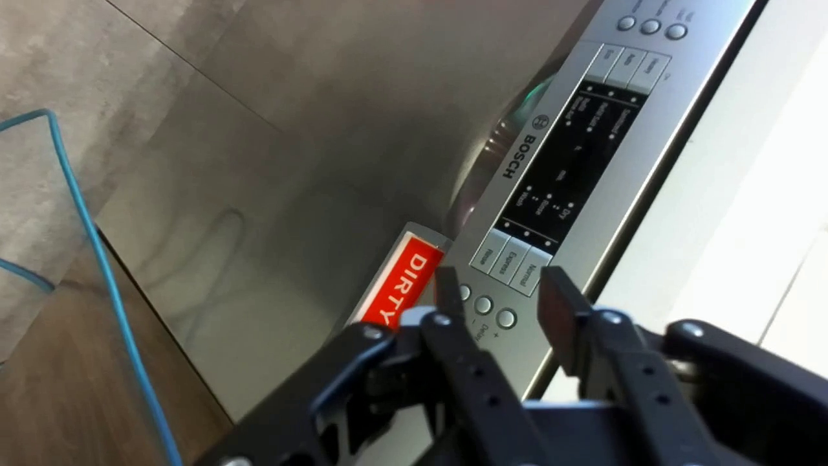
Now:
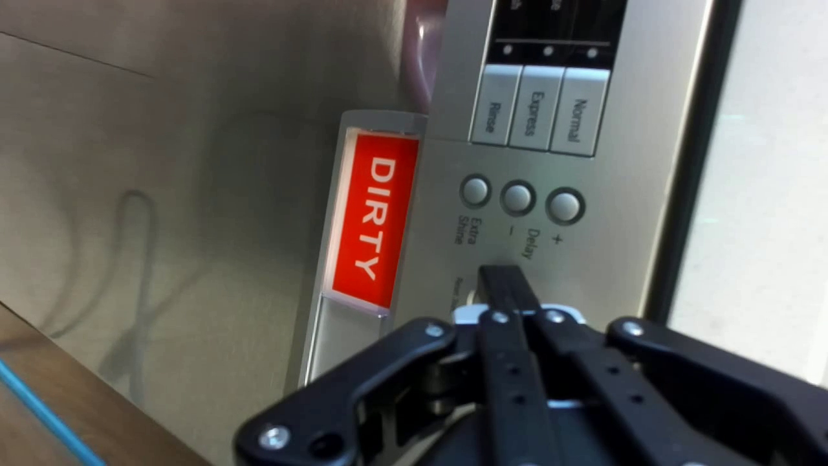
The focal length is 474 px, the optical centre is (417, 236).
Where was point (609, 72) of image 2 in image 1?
[552, 257]
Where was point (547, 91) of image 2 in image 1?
[518, 254]
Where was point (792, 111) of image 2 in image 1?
[630, 310]
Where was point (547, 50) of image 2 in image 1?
[526, 233]
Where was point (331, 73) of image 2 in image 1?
[407, 193]
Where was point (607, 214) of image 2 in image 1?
[526, 331]
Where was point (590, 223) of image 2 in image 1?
[516, 332]
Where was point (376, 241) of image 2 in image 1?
[398, 302]
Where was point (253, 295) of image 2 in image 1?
[300, 310]
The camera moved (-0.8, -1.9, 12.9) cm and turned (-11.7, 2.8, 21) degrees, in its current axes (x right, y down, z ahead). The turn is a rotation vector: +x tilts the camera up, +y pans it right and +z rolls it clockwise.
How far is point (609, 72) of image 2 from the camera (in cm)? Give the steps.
In image 1: (552, 257)
Lens distortion: small
Without the rotation = (552, 257) rotated by (11.7, -2.8, -21) degrees = (511, 116)
Disparity in x = 511 - 609 = -98 px
Pixels from centre = 511 - 417 = 94 px
Depth = (focal length × move right - pixels from centre × move ahead) / disparity = (474 × (-0.8) - 94 × 12.9) / (-98) = (-379.2 - 1212.6) / (-98) = -1591.8 / (-98) = 16.2 cm
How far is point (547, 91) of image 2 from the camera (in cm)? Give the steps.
In image 1: (518, 254)
Lens distortion: small
Without the rotation = (518, 254) rotated by (11.7, -2.8, -21) degrees = (478, 125)
Disparity in x = 478 - 547 = -69 px
Pixels from centre = 478 - 417 = 61 px
Depth = (focal length × move right - pixels from centre × move ahead) / disparity = (474 × (-0.8) - 61 × 12.9) / (-69) = (-379.2 - 786.9) / (-69) = -1166.1 / (-69) = 16.9 cm
